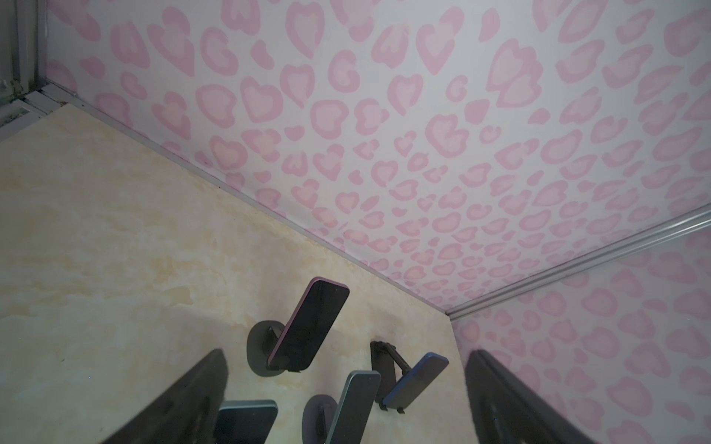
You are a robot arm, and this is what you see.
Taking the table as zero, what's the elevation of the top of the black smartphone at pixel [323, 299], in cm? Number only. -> 16.1
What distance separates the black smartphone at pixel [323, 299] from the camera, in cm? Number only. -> 35.9
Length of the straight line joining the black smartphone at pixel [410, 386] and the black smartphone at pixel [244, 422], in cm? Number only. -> 35.6
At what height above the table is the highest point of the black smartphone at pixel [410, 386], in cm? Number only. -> 14.9
